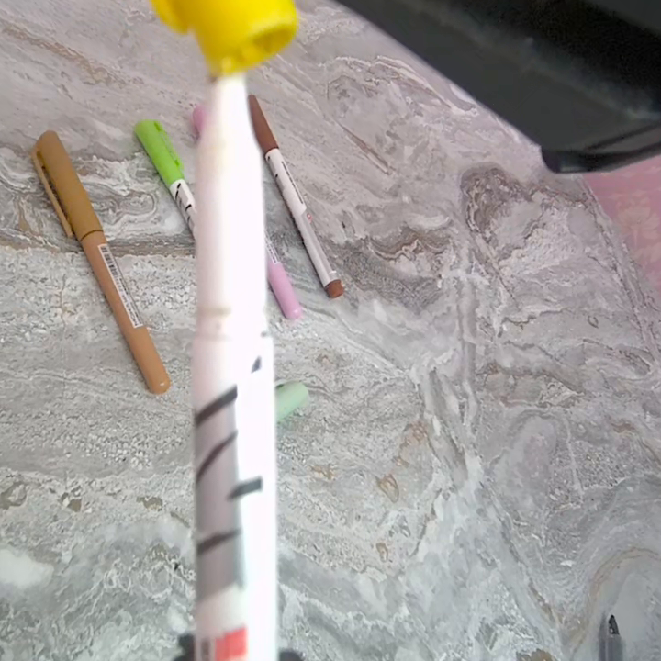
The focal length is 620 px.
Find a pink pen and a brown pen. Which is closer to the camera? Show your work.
Pink pen: pixel (287, 297), depth: about 35.3 cm
Brown pen: pixel (67, 194), depth: about 30.5 cm
Depths: 30.5 < 35.3
Answer: brown pen
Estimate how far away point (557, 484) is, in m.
0.409
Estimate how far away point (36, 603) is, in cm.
23.0
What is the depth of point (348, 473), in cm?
32.8
